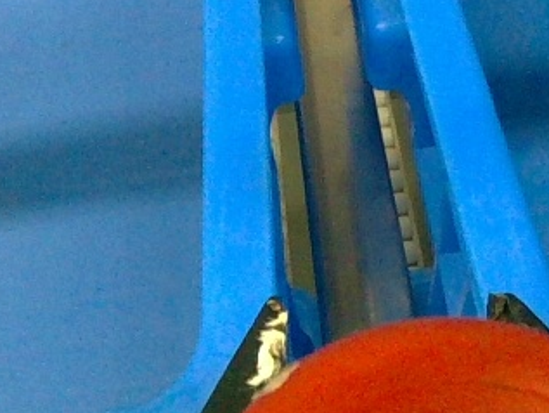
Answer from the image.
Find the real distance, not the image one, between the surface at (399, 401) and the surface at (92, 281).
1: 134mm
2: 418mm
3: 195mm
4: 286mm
4
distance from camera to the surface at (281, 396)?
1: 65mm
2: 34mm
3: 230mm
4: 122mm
1
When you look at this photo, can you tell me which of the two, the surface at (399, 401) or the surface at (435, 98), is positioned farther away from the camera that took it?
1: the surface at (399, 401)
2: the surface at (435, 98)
2
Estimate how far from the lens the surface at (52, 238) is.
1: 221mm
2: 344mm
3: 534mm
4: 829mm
2
